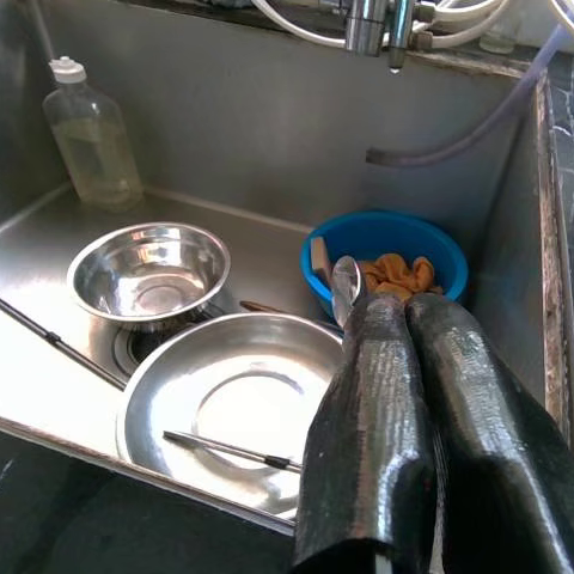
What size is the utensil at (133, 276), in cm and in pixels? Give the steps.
Actual size ≈ 14.1 cm
Edge pixels: (67, 276), (226, 276)
Size in the image = 226 − 67 = 159 px
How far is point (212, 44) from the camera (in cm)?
47.5
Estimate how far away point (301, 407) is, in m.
0.401
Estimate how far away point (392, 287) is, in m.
0.482
